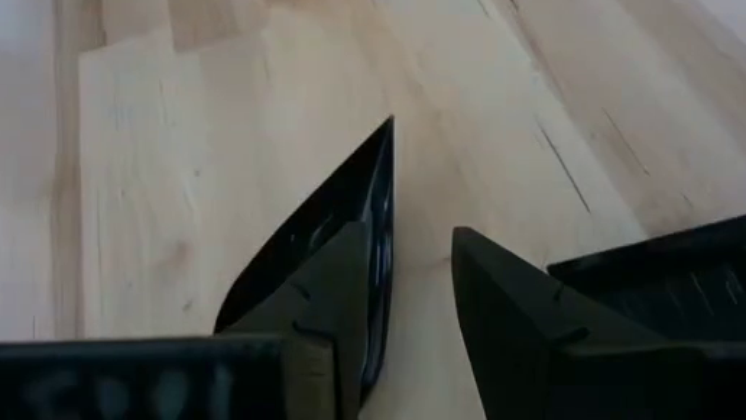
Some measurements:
Lining the jaws up with the square plate at (693,277) requires a translation of 8.2 cm right and 2.0 cm down.
The square plate at (693,277) appears at a camera distance of 13.2 cm.
